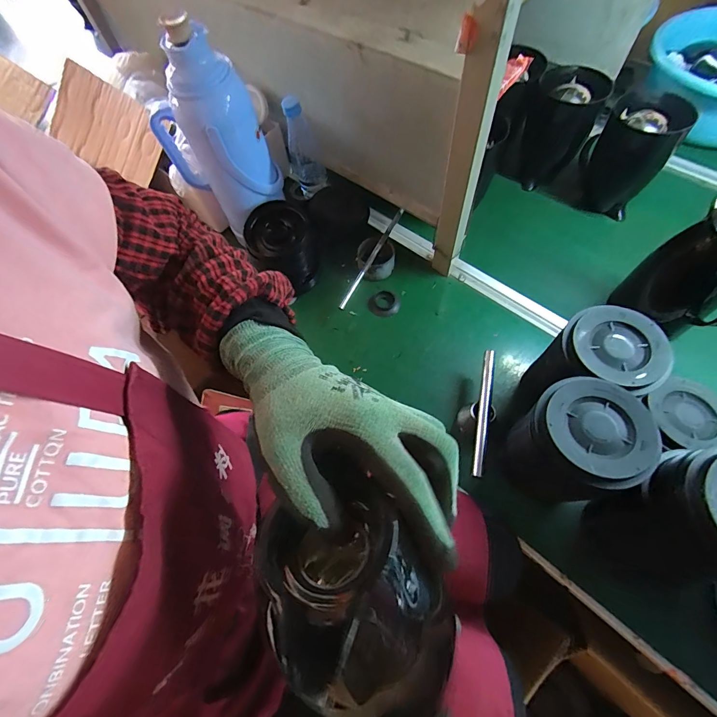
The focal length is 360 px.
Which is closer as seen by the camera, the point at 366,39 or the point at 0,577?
the point at 0,577

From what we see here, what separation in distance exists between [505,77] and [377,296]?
1.275 feet

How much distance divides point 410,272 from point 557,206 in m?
0.318

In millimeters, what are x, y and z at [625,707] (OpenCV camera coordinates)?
(424, 554, 578)

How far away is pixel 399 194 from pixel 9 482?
0.719 m

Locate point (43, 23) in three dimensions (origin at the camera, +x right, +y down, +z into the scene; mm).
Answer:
(-1030, -1095, 1189)

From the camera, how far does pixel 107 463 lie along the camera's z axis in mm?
193

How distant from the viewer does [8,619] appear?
5.82 inches

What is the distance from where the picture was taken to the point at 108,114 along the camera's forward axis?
0.718m

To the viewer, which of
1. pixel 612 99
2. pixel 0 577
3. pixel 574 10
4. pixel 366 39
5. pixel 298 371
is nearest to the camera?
pixel 0 577

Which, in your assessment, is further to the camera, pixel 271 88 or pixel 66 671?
pixel 271 88

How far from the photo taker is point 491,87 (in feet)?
1.414

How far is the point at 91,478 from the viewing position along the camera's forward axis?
18.6 centimetres

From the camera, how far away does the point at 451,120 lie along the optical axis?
1.726 feet

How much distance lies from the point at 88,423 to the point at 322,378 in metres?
0.130

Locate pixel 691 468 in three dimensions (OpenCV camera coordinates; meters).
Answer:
(0.323, 0.106, 0.352)

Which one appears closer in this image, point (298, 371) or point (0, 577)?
point (0, 577)

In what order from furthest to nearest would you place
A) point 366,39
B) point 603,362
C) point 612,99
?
point 612,99, point 366,39, point 603,362

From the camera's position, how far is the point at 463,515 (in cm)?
48.6

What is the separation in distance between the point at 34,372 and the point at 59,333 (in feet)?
0.089

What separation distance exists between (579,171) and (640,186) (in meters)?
0.111

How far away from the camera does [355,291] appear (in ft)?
2.438

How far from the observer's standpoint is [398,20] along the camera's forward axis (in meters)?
0.494
